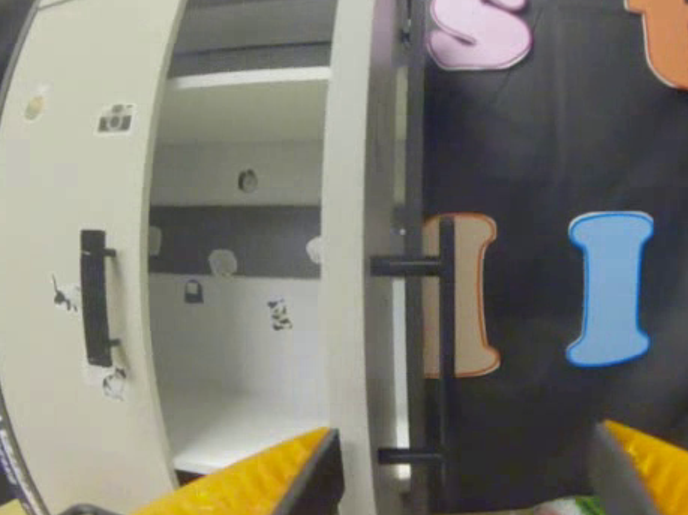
Input: camera distance: pixel (612,364) less than pixel (75,401)?
Output: no
Input: Pixel (523,279) — depth in millimetres? Leave out the unit.
Output: 770
Input: How much distance separates the camera from pixel (510,51) in millimetres? Leave out the unit.
Output: 758
Input: Distance of pixel (577,107) from the lens in millimetres? Leave out the unit.
Output: 737
Input: Distance of pixel (577,107) relative to pixel (510,51) in millimetres? Leave out the unit.
Output: 171
Input: What's the z-distance of pixel (534,150) from the camera in millimetres? Leave out the unit.
Output: 757
Input: For this image, determine the depth of pixel (317,190). Answer in millimetres. Leave out the unit.
Output: 756
